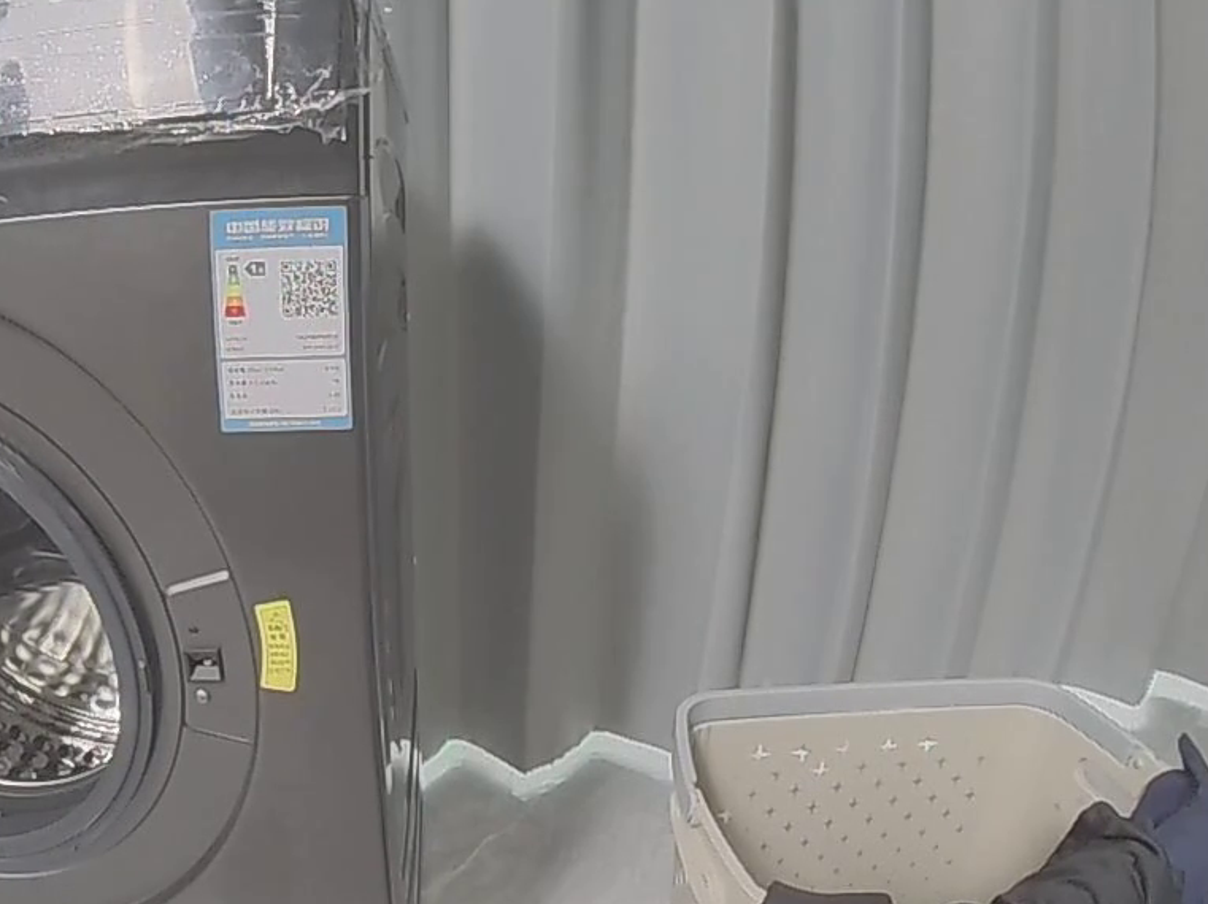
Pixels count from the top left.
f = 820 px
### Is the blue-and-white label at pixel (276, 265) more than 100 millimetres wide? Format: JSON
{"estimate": false}

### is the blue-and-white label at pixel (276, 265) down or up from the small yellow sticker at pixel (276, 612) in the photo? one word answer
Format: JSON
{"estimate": "up"}

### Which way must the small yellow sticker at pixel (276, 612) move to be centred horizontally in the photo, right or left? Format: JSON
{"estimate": "right"}

